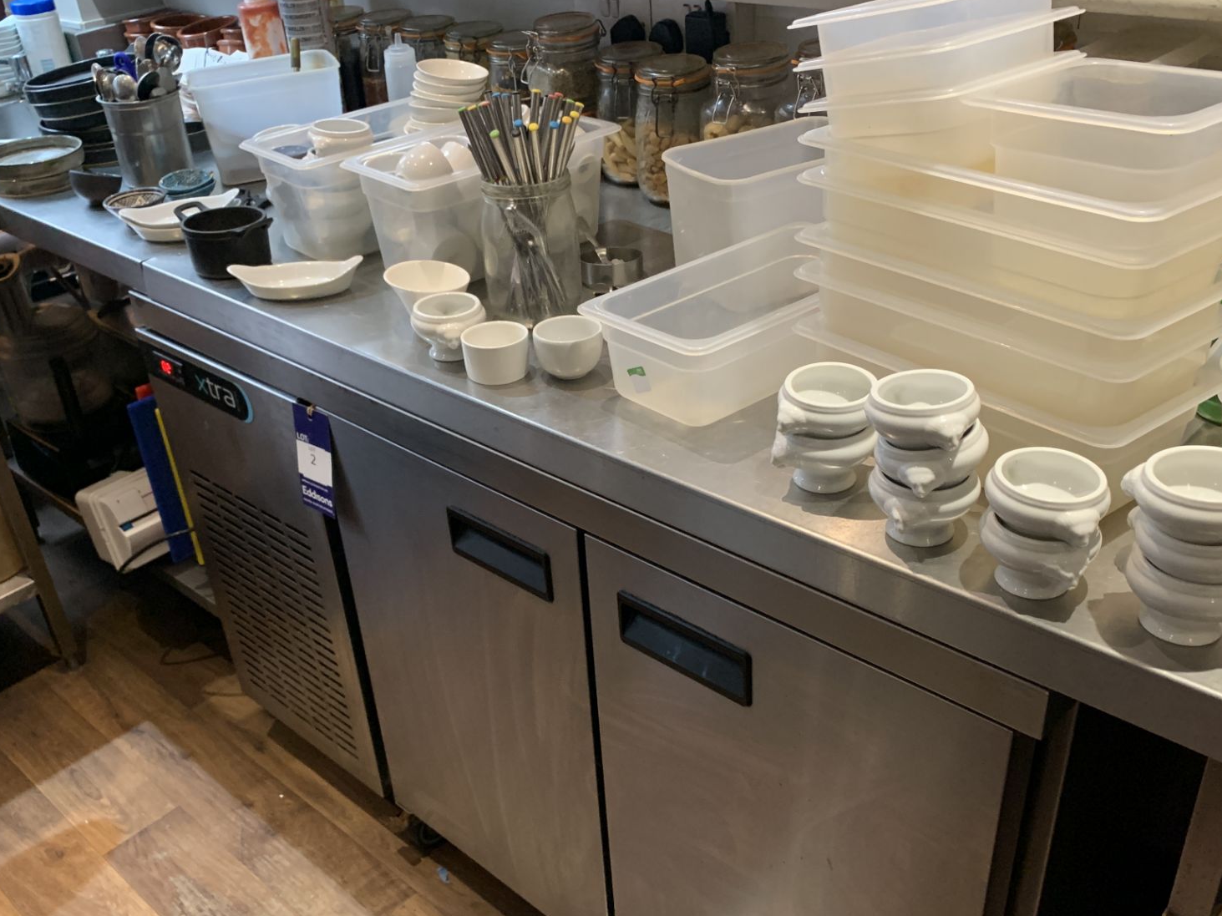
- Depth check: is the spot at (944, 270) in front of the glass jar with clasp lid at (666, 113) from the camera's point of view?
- yes
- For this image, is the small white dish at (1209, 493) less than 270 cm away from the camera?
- yes
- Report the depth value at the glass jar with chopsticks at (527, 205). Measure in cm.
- 162.1 cm
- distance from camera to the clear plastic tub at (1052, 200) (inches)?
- 49.0 in
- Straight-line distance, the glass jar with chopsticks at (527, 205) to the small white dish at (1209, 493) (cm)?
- 74.4 cm
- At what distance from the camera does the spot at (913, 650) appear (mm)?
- 1276 mm
